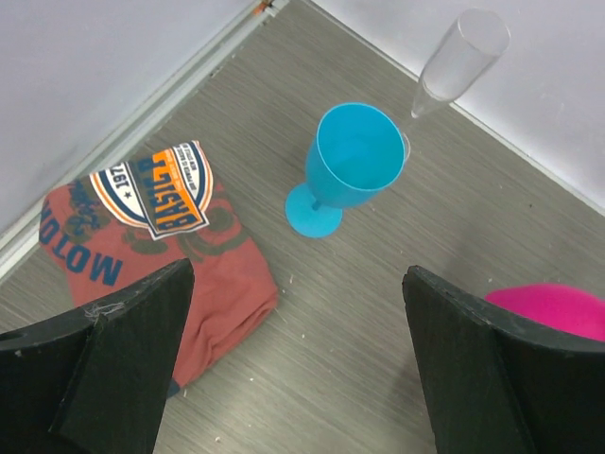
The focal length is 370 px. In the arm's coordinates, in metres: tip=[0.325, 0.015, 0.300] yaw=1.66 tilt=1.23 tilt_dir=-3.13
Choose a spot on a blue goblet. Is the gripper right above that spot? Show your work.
Blue goblet: at (357, 155)
Where the gripper would land: (247, 323)
Error right in the picture ~ 0.100 m
Error up in the picture ~ 0.167 m
Picture right, in the arm's axes = (cos(yaw), sin(yaw)) = (cos(1.66), sin(1.66)) = (-0.089, 0.996)
Picture up, in the arm's axes = (-sin(yaw), cos(yaw)) = (-0.996, -0.089)
Move = error right * picture right + error up * picture up = 0.100 * (-0.089, 0.996) + 0.167 * (-0.996, -0.089) = (-0.175, 0.085) m
New position = tip + move = (0.325, 0.015) + (-0.175, 0.085) = (0.150, 0.100) m
Distance to move = sqrt((-0.175)**2 + 0.085**2) = 0.195 m
Lined up (within 0.02 m)? 0.195 >= 0.02, so no
